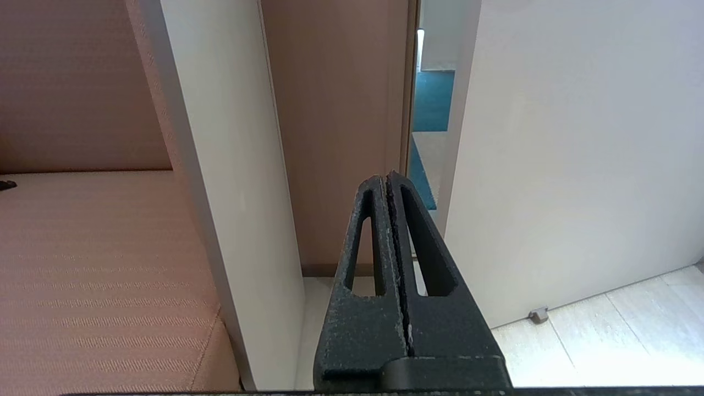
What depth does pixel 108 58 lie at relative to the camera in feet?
2.38

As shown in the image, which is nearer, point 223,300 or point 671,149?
point 223,300

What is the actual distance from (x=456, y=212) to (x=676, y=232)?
0.67 metres

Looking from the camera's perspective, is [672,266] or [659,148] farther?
[672,266]

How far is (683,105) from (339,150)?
0.67 meters

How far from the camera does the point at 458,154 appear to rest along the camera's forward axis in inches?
22.52

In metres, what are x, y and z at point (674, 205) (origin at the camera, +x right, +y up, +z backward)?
(0.734, -0.011, -0.807)

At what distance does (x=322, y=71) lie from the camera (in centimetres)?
79.4

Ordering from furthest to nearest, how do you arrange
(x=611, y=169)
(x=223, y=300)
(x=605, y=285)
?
(x=605, y=285) > (x=611, y=169) > (x=223, y=300)

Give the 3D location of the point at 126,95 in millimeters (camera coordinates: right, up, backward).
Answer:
(-489, 227, -775)

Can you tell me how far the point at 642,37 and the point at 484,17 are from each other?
0.26m

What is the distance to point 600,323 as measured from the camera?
34.09 inches

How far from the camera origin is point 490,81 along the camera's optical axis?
51.0cm

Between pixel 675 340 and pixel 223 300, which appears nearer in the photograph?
pixel 223 300

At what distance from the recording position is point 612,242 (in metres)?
0.83

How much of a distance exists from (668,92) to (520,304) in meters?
0.51

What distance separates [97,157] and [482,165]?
85.8 centimetres

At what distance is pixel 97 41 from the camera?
0.71m

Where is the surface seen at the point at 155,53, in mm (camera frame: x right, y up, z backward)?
(-197, 148, -360)

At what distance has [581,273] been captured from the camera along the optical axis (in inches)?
34.25

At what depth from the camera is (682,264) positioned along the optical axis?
38.70 inches

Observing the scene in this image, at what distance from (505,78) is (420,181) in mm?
1147

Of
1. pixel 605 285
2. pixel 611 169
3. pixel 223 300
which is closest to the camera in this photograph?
pixel 223 300
